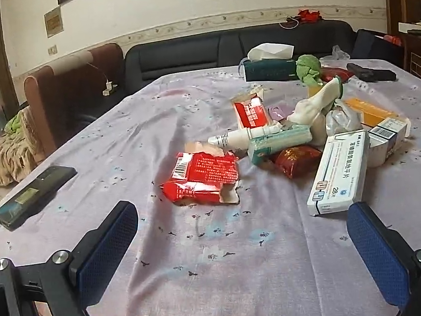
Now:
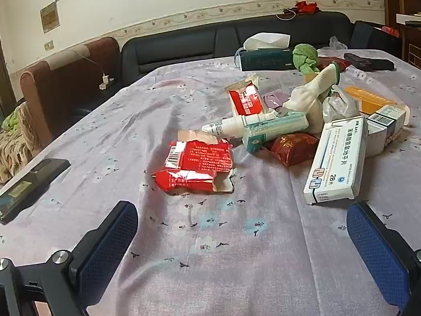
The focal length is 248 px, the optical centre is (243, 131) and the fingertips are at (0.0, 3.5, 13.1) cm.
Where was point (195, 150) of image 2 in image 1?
[201, 162]
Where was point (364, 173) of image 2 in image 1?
[365, 185]
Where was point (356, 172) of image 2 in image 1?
[358, 185]
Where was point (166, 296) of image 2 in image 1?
[176, 302]
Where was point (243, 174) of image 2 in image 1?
[248, 185]
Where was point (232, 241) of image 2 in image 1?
[238, 250]
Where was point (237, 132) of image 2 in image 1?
[242, 144]
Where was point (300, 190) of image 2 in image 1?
[304, 202]
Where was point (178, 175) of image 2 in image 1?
[185, 186]
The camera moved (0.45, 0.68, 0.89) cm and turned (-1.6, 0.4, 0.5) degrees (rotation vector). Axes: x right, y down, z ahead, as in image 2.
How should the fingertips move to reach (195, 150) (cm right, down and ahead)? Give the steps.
In image 1: (201, 162)
Lens distortion: small
Corrected for the turn = (201, 162) rotated by (1.6, -0.4, -0.5) degrees = (200, 155)
Shift in x = 200 - 195 = 5 px, too small to triangulate
Depth ~ 29.9 cm
Right of the camera = (x - centre x) * depth / focal length = (195 - 243) * 29.9 / 248 = -5.8 cm
Down from the camera = (y - centre y) * depth / focal length = (150 - 131) * 29.9 / 248 = 2.3 cm
Offset = (right, down, depth) - fingertips = (-5.8, 2.3, 29.9) - (0.0, 3.5, 13.1) = (-5.8, -1.2, 16.8) cm
Is that point where the fingertips would close? no
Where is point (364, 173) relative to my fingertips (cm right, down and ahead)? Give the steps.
In image 1: (365, 185)
Lens distortion: too large to triangulate
Depth ~ 24.9 cm
Right of the camera ~ 13.5 cm
Down from the camera ~ 4.7 cm
Offset = (right, down, depth) - fingertips = (13.5, 4.7, 24.9) - (0.0, 3.5, 13.1) = (13.5, 1.2, 11.8) cm
Is that point where the fingertips would close? no
